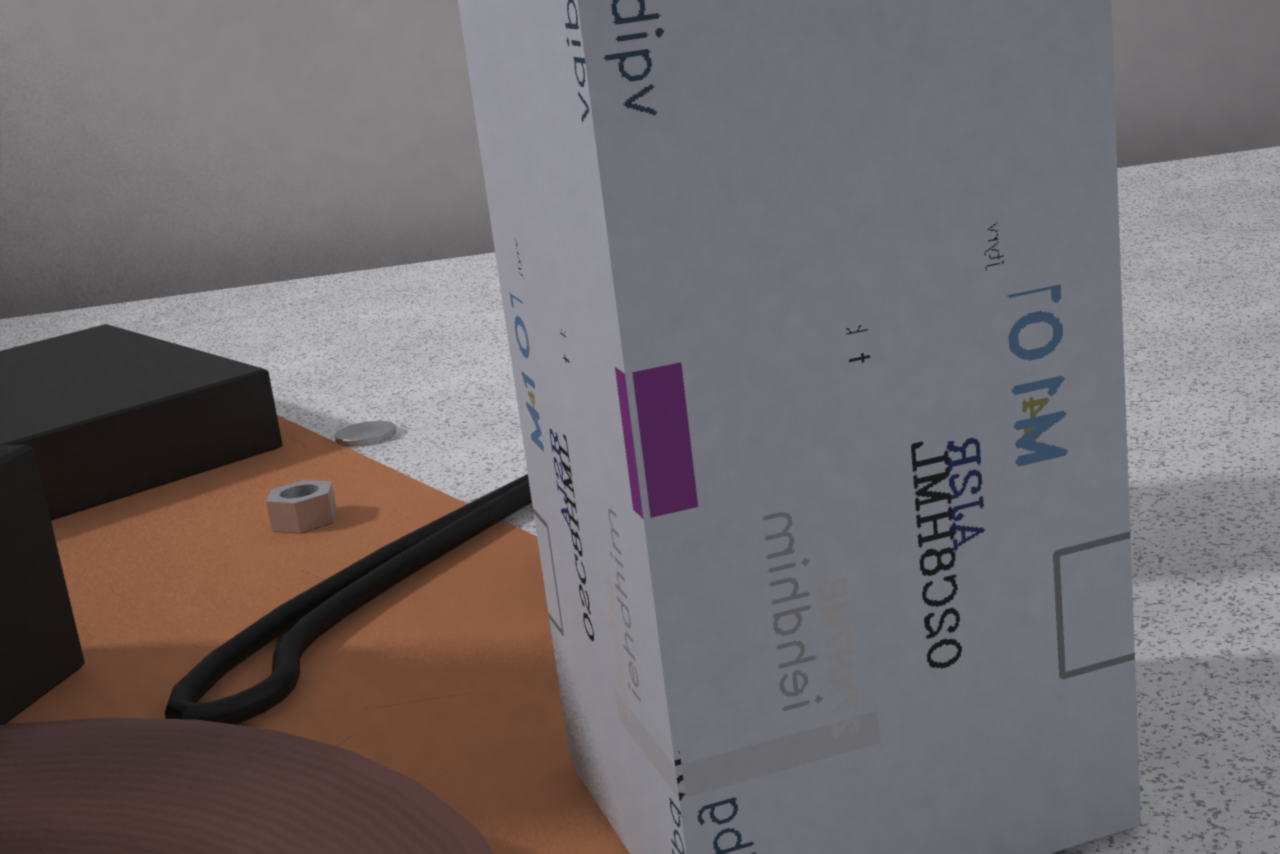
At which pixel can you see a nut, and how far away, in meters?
[301,506], 0.431 meters

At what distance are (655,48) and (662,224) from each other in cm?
2.1

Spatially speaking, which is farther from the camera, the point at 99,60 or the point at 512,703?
the point at 99,60

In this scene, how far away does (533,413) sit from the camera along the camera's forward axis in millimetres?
268

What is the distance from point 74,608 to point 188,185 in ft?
1.395

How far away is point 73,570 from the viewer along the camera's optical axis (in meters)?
0.427

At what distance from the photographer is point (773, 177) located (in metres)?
0.212

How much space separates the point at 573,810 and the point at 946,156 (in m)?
0.129

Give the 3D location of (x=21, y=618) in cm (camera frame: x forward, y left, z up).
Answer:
(34.7, 12.7, -3.9)

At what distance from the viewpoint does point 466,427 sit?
50.8 cm

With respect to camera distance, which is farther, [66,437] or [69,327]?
[69,327]

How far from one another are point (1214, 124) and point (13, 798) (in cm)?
69.7

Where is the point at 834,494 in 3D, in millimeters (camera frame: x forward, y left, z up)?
(226, -26, -9)

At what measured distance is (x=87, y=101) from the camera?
0.774 meters

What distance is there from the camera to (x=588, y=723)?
27.6cm

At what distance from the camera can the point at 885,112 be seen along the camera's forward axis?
8.43 inches

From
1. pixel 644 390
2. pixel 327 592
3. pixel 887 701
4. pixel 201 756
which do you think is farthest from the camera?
pixel 327 592

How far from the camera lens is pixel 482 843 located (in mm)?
241
